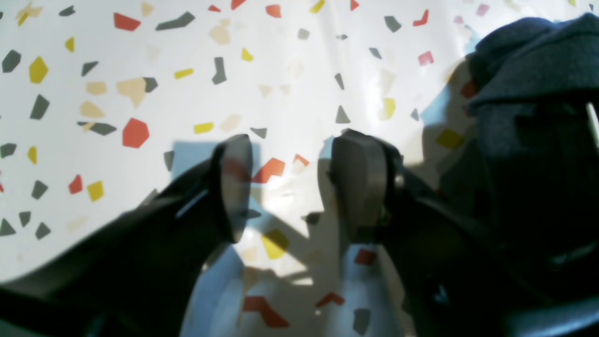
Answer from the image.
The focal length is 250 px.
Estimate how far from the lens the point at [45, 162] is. About 12.8 cm.
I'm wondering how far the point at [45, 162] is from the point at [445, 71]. About 22.1 cm.
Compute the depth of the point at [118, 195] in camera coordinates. About 12.9 cm.
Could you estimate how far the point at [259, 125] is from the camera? About 13.7 cm.
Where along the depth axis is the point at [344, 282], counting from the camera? About 13.0 cm.
